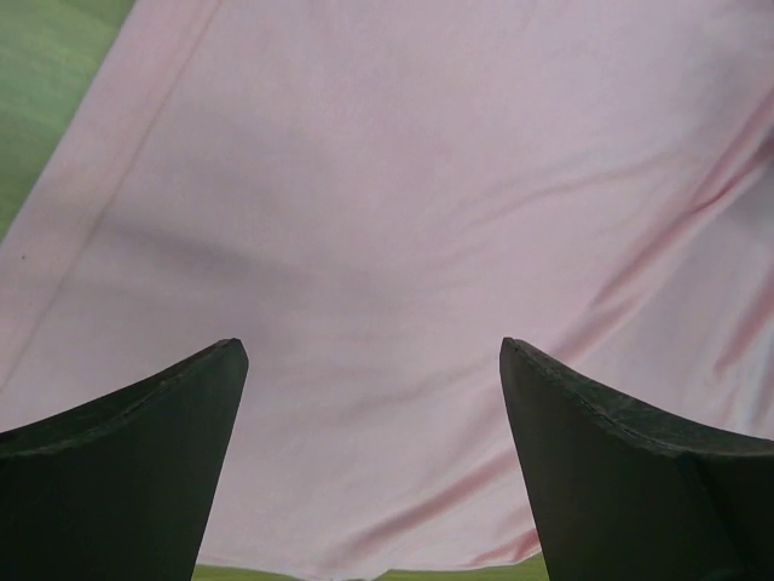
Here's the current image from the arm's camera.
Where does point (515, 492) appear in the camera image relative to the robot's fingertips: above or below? below
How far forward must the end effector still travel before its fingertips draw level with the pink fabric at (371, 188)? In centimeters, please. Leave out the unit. 10.1
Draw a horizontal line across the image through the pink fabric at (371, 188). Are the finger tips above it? no
